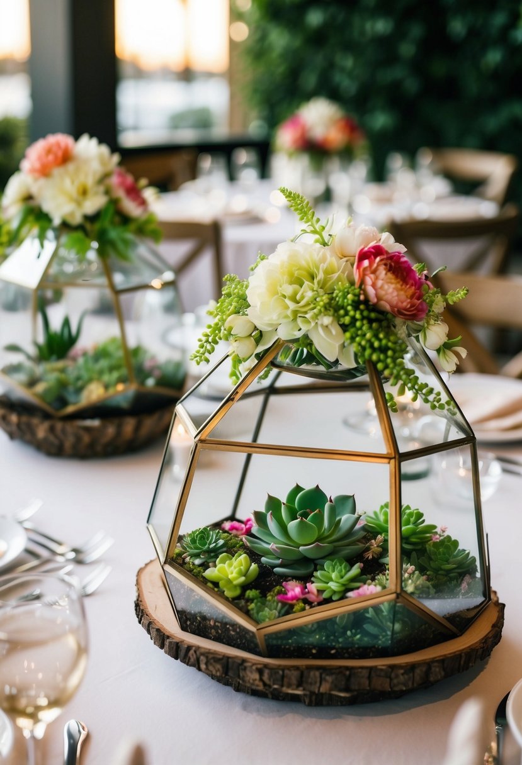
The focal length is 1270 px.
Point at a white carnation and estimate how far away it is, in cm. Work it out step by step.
Pixel: (71, 193)
Edges: (41, 206), (99, 180)
Apparent size = √((99 − 41)² + (206 − 180)²) = 64 px
True size ≈ 7.2 cm
Distance from the camera = focal length × true size ÷ apparent size = 1270 × 7.2 ÷ 64 = 142.9 cm
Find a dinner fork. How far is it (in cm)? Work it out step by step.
Pixel: (69, 548)
Edges: (29, 538), (107, 548)
Apparent size = √((107 − 29)² + (548 − 538)²) = 79 px
True size ≈ 7.7 cm
Distance from the camera = focal length × true size ÷ apparent size = 1270 × 7.7 ÷ 79 = 123.8 cm
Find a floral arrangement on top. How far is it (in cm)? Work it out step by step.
Pixel: (334, 307)
Edges: (222, 295), (458, 339)
Apparent size = √((458 − 222)² + (339 − 295)²) = 240 px
True size ≈ 19.1 cm
Distance from the camera = focal length × true size ÷ apparent size = 1270 × 19.1 ÷ 240 = 101.1 cm
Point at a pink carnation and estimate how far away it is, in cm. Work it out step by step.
Pixel: (390, 282)
Edges: (359, 250), (424, 316)
Apparent size = √((424 − 359)² + (316 − 250)²) = 93 px
True size ≈ 7.3 cm
Distance from the camera = focal length × true size ÷ apparent size = 1270 × 7.3 ÷ 93 = 99.7 cm
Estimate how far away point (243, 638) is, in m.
1.022
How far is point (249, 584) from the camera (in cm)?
104.7
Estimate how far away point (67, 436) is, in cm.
146.2
